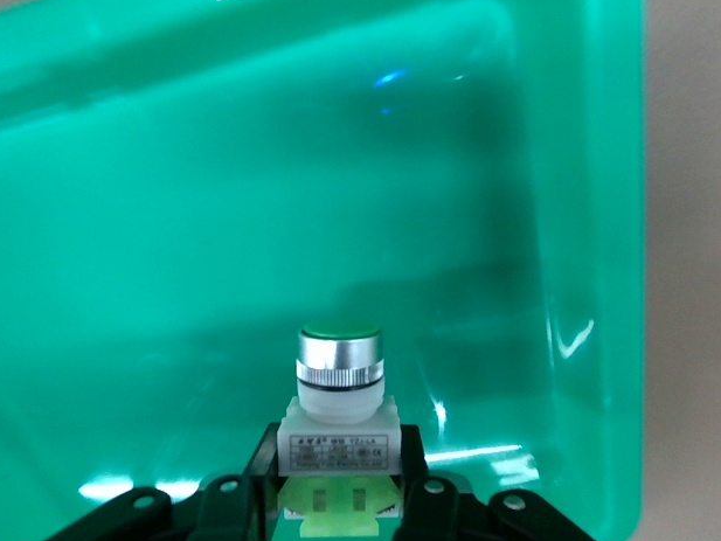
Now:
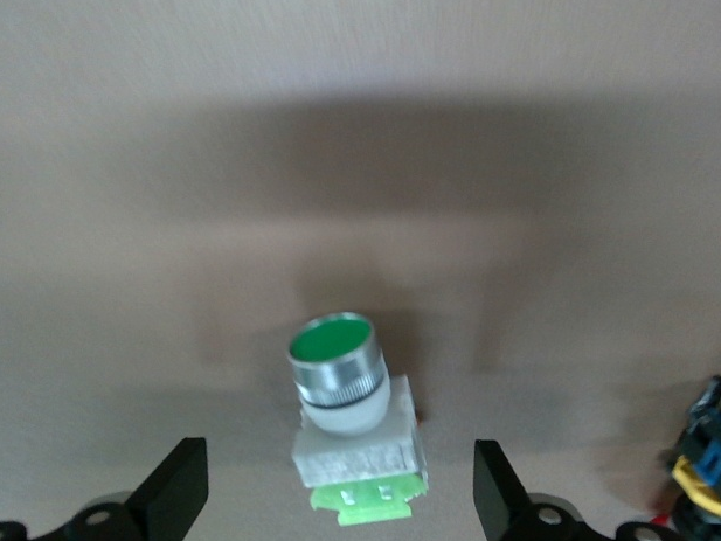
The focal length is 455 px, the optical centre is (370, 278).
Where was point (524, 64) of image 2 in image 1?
out of view
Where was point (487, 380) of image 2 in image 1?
out of view
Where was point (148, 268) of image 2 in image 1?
out of view
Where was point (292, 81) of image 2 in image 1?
out of view
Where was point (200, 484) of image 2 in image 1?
on the gripper
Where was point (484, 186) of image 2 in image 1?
out of view
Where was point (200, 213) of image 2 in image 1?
out of view
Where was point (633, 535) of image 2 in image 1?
on the gripper
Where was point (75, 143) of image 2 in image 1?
out of view
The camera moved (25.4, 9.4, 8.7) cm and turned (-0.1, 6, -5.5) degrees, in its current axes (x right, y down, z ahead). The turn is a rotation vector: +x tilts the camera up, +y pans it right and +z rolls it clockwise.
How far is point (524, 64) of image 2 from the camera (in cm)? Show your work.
In image 1: out of view, so can't triangulate
Depth by eye ≈ 11.6 cm
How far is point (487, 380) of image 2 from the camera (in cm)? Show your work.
In image 1: out of view, so can't triangulate
Depth by eye ≈ 16.0 cm
